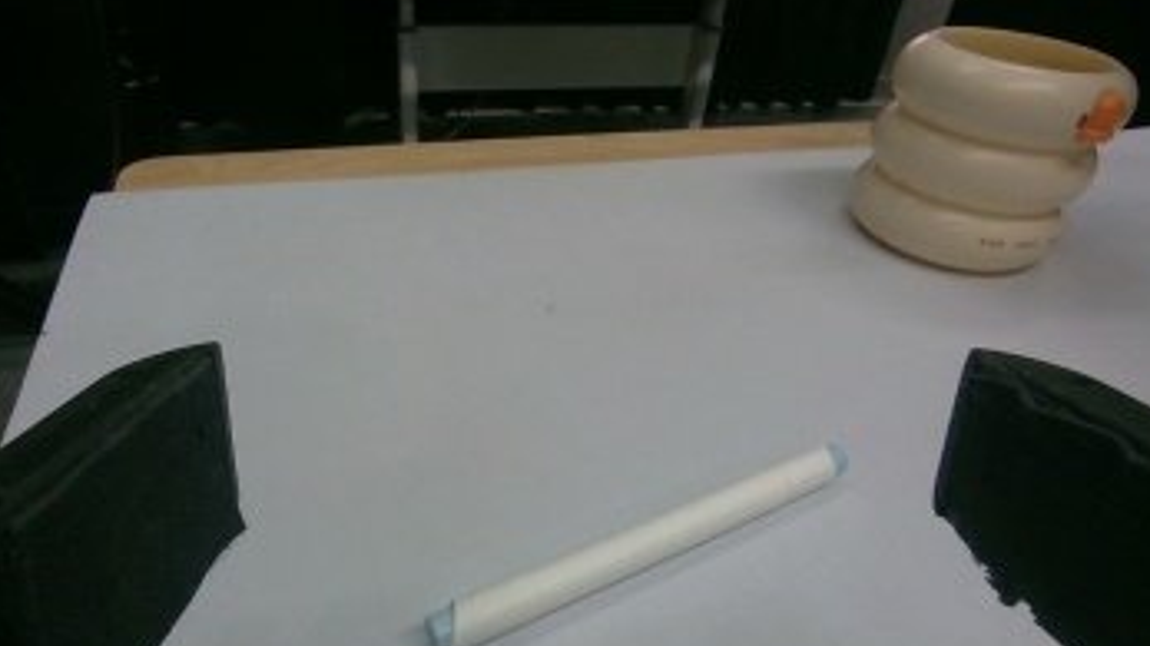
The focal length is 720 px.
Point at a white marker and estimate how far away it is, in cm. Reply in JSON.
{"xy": [637, 551], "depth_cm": 20.6}
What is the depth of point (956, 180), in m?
0.34
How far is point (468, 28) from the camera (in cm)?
165.2
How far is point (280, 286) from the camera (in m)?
0.32
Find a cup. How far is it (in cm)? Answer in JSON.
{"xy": [995, 147], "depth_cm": 32.8}
